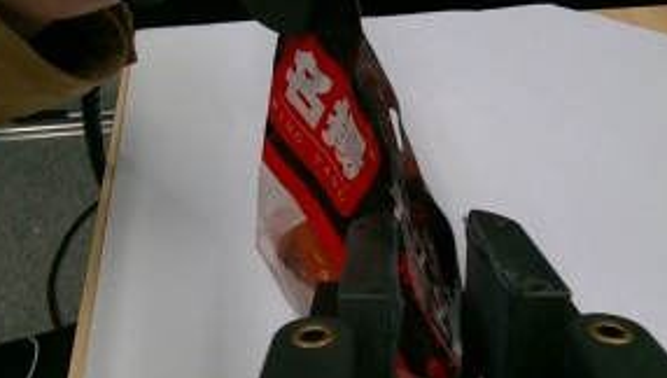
**Question:** What's the depth to the spot at 117,241? Round it.
**Answer:** 33cm

**Question:** Depth estimate for the spot at 483,101, please. Round it.
**Answer:** 41cm

**Question:** How far is the spot at 85,250 from where the picture was taken? Round it.
**Answer:** 112cm

**Question:** How far away does the spot at 169,61 sit from the point where this was shot? Round it.
**Answer:** 44cm

**Question:** How far is the spot at 169,61 away from the spot at 483,101? Round it.
**Answer:** 26cm

